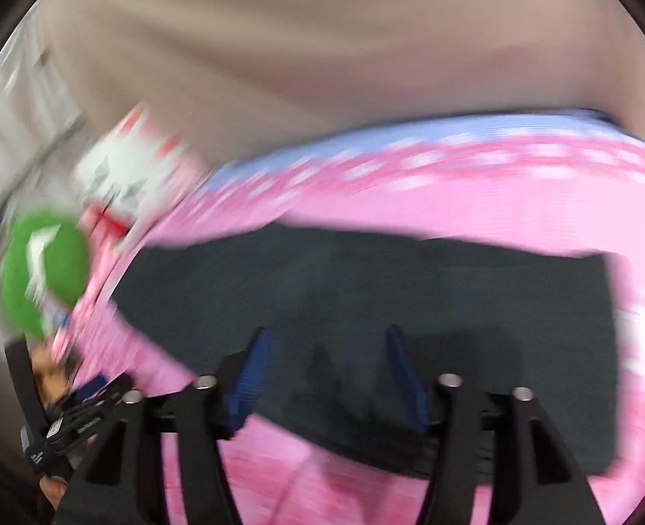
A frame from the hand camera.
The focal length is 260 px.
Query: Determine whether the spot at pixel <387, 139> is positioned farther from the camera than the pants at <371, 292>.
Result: Yes
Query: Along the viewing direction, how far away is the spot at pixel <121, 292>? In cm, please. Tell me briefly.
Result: The spot at pixel <121, 292> sits 33.7 cm from the camera.
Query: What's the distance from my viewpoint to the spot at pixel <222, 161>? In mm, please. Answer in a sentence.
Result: Looking through the camera, the spot at pixel <222, 161> is about 636 mm away.
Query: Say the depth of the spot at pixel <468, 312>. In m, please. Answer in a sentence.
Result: Measured from the camera, the spot at pixel <468, 312> is 0.154 m away.
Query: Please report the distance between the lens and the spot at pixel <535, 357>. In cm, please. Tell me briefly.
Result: The depth of the spot at pixel <535, 357> is 11.3 cm.
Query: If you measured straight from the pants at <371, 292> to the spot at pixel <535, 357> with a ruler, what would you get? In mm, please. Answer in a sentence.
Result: The actual distance between the pants at <371, 292> and the spot at pixel <535, 357> is close to 132 mm.
